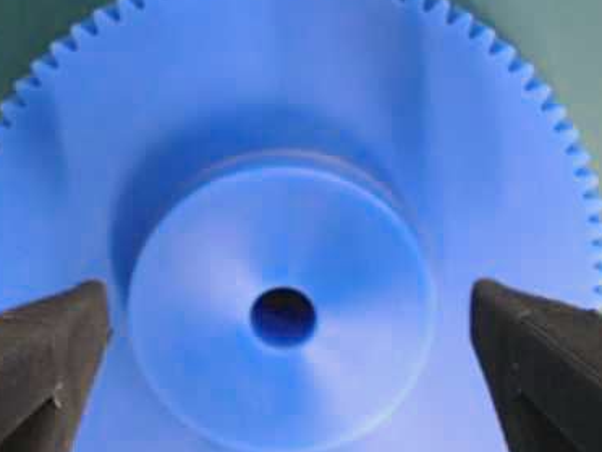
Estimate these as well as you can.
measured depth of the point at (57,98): 7.9 in.
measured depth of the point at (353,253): 7.9 in.
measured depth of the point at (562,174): 8.1 in.
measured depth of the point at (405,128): 7.9 in.
